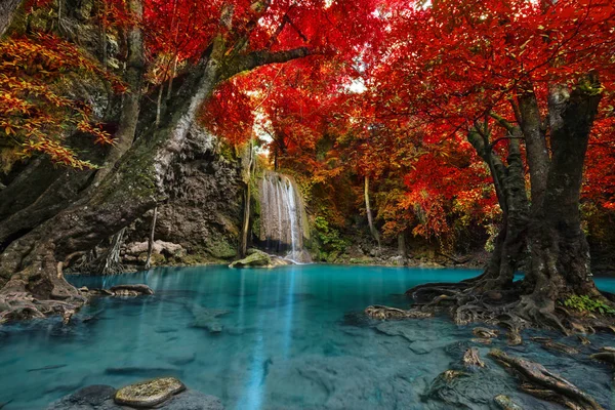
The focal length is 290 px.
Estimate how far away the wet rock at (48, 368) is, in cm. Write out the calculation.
Endpoints: (26, 370), (66, 365)
Physical span ≈ 36.8 cm
Apparent span = √((66 − 26)² + (370 − 365)²) = 40 px
Depth = focal length × physical span ÷ apparent span = 290 × 36.8 ÷ 40 = 266.8 cm
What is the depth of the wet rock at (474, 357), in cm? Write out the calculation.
Endpoints: (462, 361), (484, 361)
Physical span ≈ 21.8 cm
Apparent span = 484 − 462 = 22 px
Depth = focal length × physical span ÷ apparent span = 290 × 21.8 ÷ 22 = 287.4 cm
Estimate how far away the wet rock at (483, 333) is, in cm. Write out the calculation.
Endpoints: (472, 331), (498, 335)
Physical span ≈ 35.7 cm
Apparent span = √((498 − 472)² + (335 − 331)²) = 26 px
Depth = focal length × physical span ÷ apparent span = 290 × 35.7 ÷ 26 = 398.2 cm
